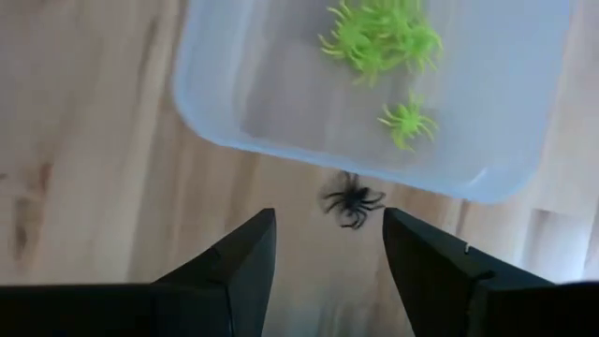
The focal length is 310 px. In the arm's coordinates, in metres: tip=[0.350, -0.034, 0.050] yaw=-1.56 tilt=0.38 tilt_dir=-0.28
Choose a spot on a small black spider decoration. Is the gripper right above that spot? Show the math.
Small black spider decoration: at (348, 197)
Spot straight below the gripper: (313, 202)
Offset right in the image ≈ 0.020 m
Offset up in the image ≈ 0.002 m
Image right, in the arm's axes = (cos(yaw), sin(yaw)) = (cos(-1.56), sin(-1.56)) = (0.011, -1.000)
Image up, in the arm's axes = (-sin(yaw), cos(yaw)) = (1.000, 0.011)
Move = offset right * image right + offset up * image up = 0.020 * (0.011, -1.000) + 0.002 * (1.000, 0.011) = (0.002, -0.020) m
Target = tip + move = (0.350, -0.034) + (0.002, -0.020) = (0.352, -0.054) m
Length of the move = sqrt(0.002^2 + (-0.020)^2) = 0.02010 m
Lined up (within 0.02 m)? 0.02010 >= 0.02, so no
